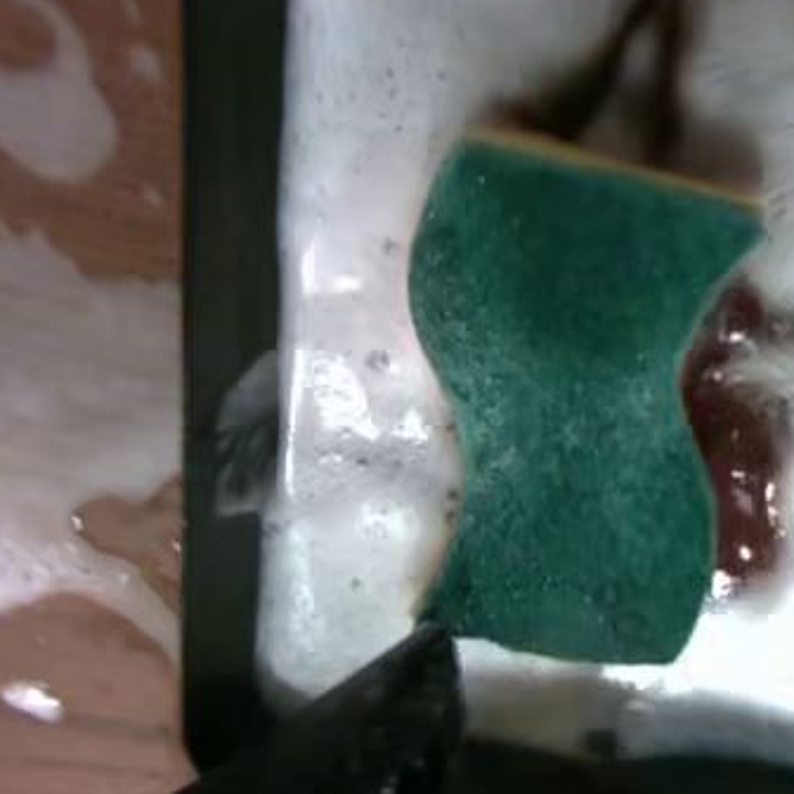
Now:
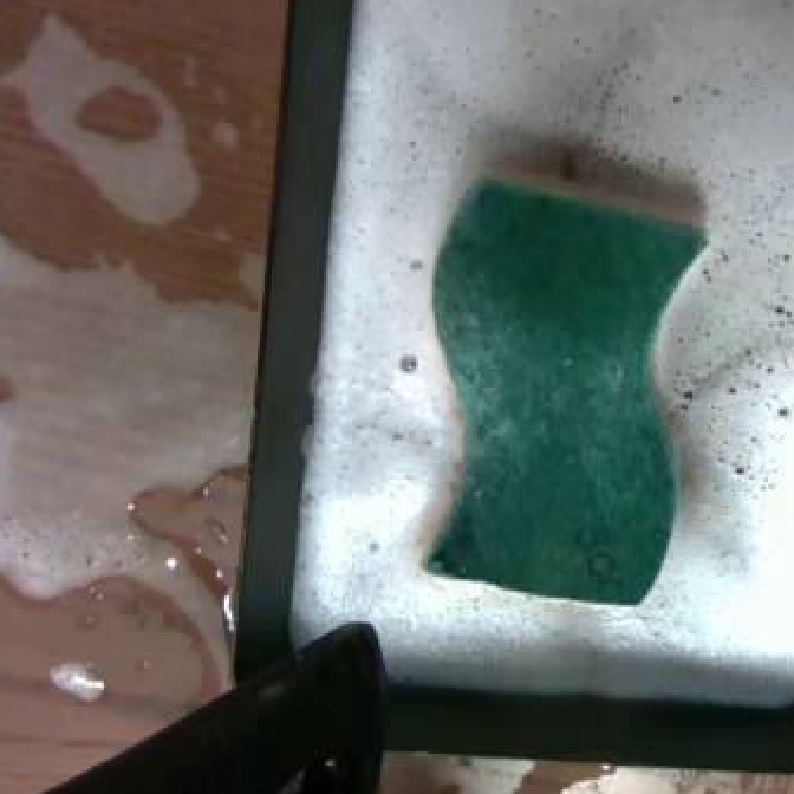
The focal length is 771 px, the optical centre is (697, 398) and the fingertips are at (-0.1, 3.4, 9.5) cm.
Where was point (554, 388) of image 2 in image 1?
[566, 419]
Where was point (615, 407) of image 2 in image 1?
[642, 437]
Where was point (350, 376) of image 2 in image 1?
[313, 381]
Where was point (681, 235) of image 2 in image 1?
[733, 219]
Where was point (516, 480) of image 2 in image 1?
[522, 525]
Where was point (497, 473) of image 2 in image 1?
[499, 514]
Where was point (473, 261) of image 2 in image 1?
[458, 254]
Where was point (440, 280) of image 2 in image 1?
[416, 278]
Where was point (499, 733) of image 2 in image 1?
out of view
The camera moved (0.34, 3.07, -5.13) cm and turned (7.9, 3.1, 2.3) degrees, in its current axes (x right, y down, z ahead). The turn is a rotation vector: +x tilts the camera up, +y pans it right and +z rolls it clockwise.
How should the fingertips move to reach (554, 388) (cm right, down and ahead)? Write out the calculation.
Match in image 1: (566, 419)
Lens distortion: small
With the camera's turn undone = (566, 419) rotated by (-7.9, -3.1, -2.3) degrees = (524, 534)
Parallax in y = 534 - 388 = 146 px
Pixels from centre = 534 - 398 = 136 px
Depth = (focal length · move down - pixels from centre · move ahead) / parallax = (771 · 3.07 - 136 · (-5.13)) / 146 = (2366.97 - (-697.68)) / 146 = 3064.65 / 146 = 21.0 cm
Right of the camera = (x - centre x) · depth / focal length = (554 - 697) · 21.0 / 771 = -3.9 cm
Down from the camera = (y - centre y) · depth / focal length = (388 - 398) · 21.0 / 771 = -0.3 cm
From the fingertips = (right, down, depth) - fingertips = (-3.9, -0.3, 21.0) - (-0.1, 3.4, 9.5) = (-3.8, -3.7, 11.5) cm
Would the fingertips close on that exact spot? no
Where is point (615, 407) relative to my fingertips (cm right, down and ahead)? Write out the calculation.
Match in image 1: (642, 437)
Lens distortion: small
With the camera's turn undone = (642, 437) rotated by (-7.9, -3.1, -2.3) degrees = (602, 549)
Parallax in y = 549 - 407 = 142 px
Pixels from centre = 549 - 398 = 151 px
Depth = (focal length · move down - pixels from centre · move ahead) / parallax = (771 · 3.07 - 151 · (-5.13)) / 142 = (2366.97 - (-774.63)) / 142 = 3141.6 / 142 = 22.1 cm
Right of the camera = (x - centre x) · depth / focal length = (615 - 697) · 22.1 / 771 = -2.4 cm
Down from the camera = (y - centre y) · depth / focal length = (407 - 398) · 22.1 / 771 = 0.3 cm
From the fingertips = (right, down, depth) - fingertips = (-2.4, 0.3, 22.1) - (-0.1, 3.4, 9.5) = (-2.3, -3.1, 12.6) cm
Would the fingertips close on that exact spot? no
